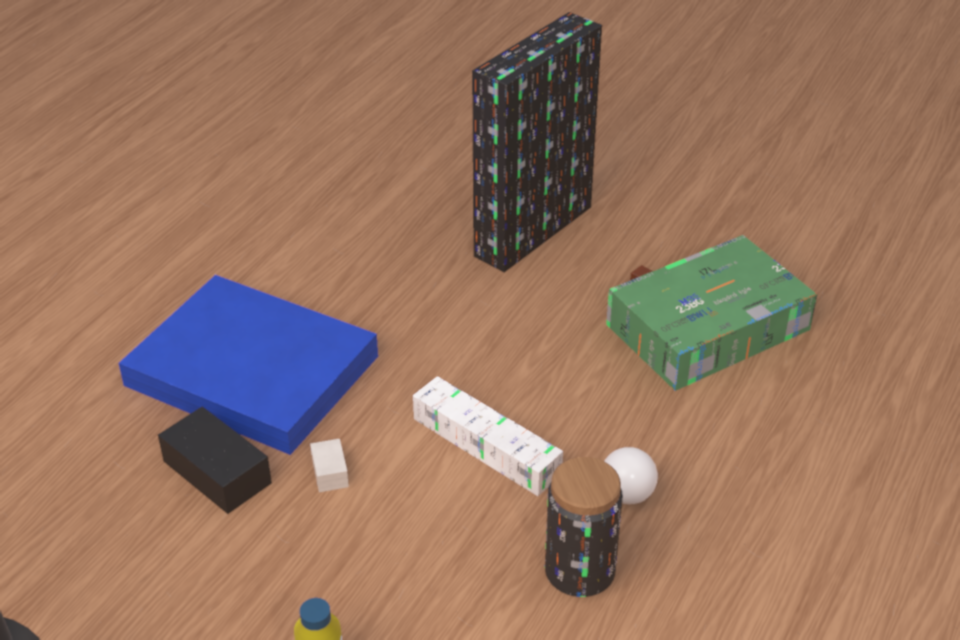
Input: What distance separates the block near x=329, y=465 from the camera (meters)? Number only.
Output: 1.60
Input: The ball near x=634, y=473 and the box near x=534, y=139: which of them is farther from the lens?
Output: box
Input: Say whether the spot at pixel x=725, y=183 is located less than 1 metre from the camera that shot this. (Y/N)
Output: N
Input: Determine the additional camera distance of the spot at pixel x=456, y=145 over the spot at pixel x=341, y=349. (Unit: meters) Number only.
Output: 0.42
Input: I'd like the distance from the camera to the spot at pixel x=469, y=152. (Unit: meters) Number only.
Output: 2.14
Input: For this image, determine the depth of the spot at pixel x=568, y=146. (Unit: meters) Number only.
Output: 1.90
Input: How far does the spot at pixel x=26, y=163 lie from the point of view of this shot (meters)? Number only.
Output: 2.12
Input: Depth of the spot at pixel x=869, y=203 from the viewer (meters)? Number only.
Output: 2.03
